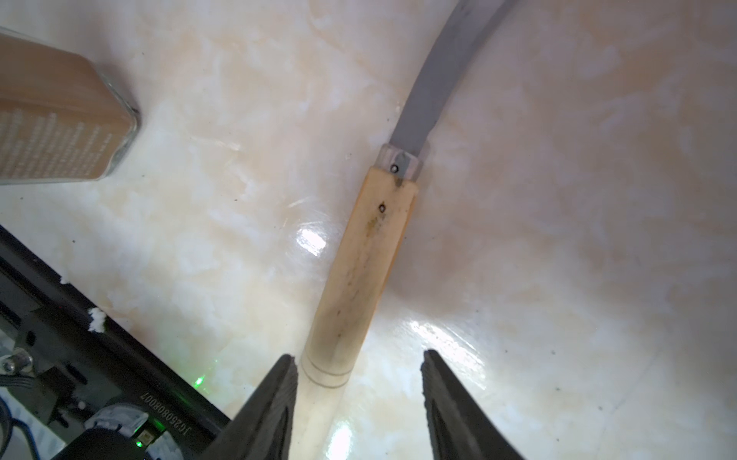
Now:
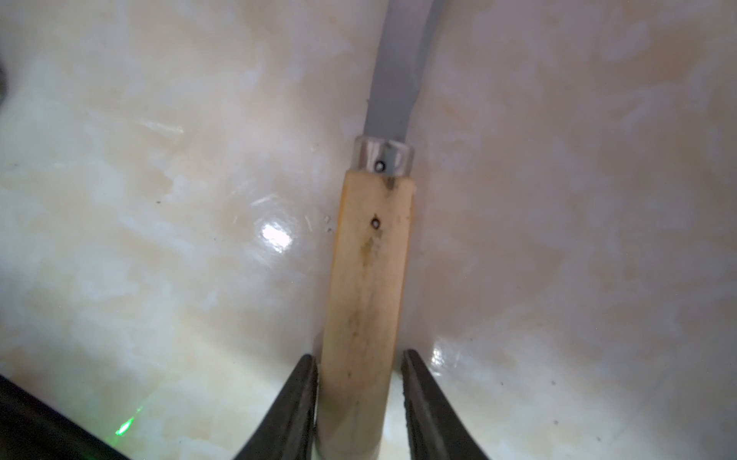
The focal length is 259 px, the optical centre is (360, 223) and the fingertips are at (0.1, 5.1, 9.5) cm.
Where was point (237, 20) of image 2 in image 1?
[294, 67]
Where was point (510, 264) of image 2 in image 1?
[507, 246]
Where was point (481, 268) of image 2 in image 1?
[483, 250]
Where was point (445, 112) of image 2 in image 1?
[450, 126]
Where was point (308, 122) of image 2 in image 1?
[343, 138]
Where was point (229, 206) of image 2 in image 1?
[285, 202]
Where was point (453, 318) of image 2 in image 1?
[461, 291]
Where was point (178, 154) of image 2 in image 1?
[250, 164]
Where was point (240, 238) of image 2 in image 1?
[292, 226]
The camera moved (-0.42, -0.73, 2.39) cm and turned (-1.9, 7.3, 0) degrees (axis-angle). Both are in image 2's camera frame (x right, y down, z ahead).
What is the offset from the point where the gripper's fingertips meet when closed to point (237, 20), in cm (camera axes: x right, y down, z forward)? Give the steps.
In image 1: (294, 67)
Lens distortion: small
Corrected for the turn = (294, 67) rotated by (1.9, -7.3, 0) degrees = (256, 48)
Shift in y = 48 - 20 = 28 px
Pixels from centre = 48 - 223 = -175 px
Depth = (focal length * move down - pixels from centre * move ahead) / shift = (259 * (-0.73) - (-175) * 2.39) / 28 = (-189.07 - (-418.25)) / 28 = 229.18 / 28 = 8.2 cm
Right of the camera ≈ -3.9 cm
Down from the camera ≈ -6.0 cm
From the fingertips = (right, down, depth) - fingertips = (-3.9, -6.0, 8.2) - (0.1, 5.1, 9.5) = (-4.0, -11.1, -1.3) cm
Between the fingers? no
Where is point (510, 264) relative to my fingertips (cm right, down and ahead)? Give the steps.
In image 1: (507, 246)
Lens distortion: small
Corrected for the turn = (507, 246) rotated by (1.9, -7.3, 0) degrees = (466, 236)
Shift in x = 466 - 510 = -44 px
Pixels from centre = 466 - 360 = 106 px
Depth = (focal length * move right - pixels from centre * move ahead) / shift = (259 * (-0.42) - 106 * 2.39) / (-44) = (-108.78 - 253.34) / (-44) = -362.12 / (-44) = 8.2 cm
Right of the camera = (x - centre x) * depth / focal length = (510 - 360) * 8.2 / 259 = 4.7 cm
Down from the camera = (y - centre y) * depth / focal length = (264 - 223) * 8.2 / 259 = 1.3 cm
From the fingertips = (right, down, depth) - fingertips = (4.7, 1.3, 8.2) - (0.1, 5.1, 9.5) = (4.6, -3.8, -1.3) cm
Between the fingers? no
